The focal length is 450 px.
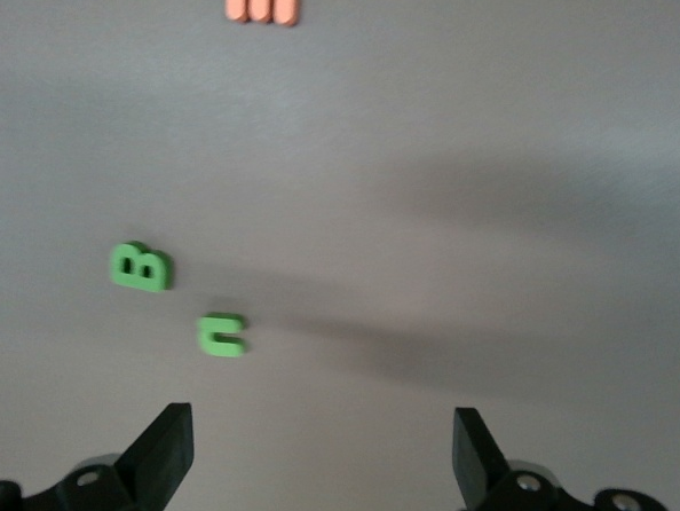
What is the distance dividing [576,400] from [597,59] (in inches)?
6.77

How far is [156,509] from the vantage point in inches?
4.87

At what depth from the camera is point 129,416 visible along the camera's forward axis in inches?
11.11

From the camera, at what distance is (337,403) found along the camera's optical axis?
25.7cm

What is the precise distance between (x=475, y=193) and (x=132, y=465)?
0.591 feet

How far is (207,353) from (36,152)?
146 millimetres

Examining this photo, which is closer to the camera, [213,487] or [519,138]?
[519,138]

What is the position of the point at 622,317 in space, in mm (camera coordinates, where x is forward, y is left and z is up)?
(221, -144, -32)

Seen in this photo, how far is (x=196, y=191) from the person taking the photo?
24.0 cm

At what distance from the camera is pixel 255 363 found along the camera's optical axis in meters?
0.259

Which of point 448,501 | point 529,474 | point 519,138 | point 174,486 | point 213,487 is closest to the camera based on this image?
point 529,474

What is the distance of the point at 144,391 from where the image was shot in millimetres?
276

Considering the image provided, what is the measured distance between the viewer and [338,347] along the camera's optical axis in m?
0.249

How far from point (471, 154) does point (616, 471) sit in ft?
0.640

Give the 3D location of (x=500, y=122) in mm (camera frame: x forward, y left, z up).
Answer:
(208, -76, 63)

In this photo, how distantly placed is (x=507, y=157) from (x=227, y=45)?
14.7cm

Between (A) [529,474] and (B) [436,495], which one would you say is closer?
(A) [529,474]

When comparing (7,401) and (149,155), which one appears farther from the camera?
(7,401)

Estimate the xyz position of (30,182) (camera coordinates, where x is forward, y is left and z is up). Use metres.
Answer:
(0.253, 0.175, 0.041)

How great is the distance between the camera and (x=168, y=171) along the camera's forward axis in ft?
0.784

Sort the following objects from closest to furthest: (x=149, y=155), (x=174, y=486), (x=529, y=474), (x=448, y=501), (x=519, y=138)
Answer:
(x=529, y=474)
(x=174, y=486)
(x=519, y=138)
(x=149, y=155)
(x=448, y=501)

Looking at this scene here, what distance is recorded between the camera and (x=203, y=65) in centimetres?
22.3

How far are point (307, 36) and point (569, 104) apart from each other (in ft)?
0.417
